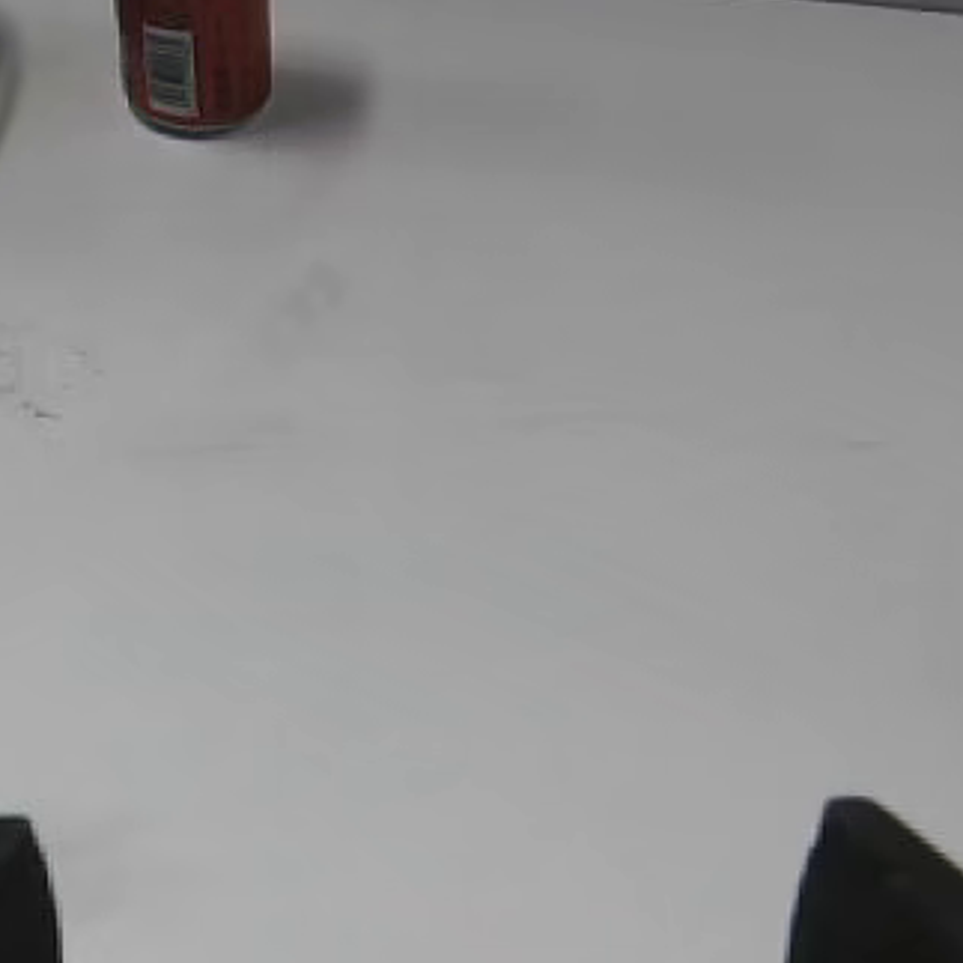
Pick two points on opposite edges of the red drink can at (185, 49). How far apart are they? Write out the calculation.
Physical span ≈ 5.1 cm
Endpoints: (123, 49), (269, 49)
Span in the image = 269 - 123 = 146 px
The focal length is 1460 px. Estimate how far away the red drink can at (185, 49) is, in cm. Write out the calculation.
Depth = focal length · physical span / span in the image = 1460 · 5.1 / 146 = 51.0 cm
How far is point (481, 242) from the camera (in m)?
0.514
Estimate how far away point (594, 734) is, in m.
0.389
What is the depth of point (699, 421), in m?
0.466
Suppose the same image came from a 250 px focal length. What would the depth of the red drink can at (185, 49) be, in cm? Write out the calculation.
Depth = focal length · physical span / span in the image = 250 · 5.1 / 146 = 8.7 cm
